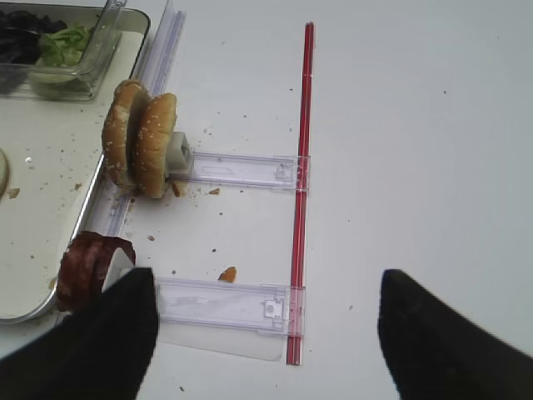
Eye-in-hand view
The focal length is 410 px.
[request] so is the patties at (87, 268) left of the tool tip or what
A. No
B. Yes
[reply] B
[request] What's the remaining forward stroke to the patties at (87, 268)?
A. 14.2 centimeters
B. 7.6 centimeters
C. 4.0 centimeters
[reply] A
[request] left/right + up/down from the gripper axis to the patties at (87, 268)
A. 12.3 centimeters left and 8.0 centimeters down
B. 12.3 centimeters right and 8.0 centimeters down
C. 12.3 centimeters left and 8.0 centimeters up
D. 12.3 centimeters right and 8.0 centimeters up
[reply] A
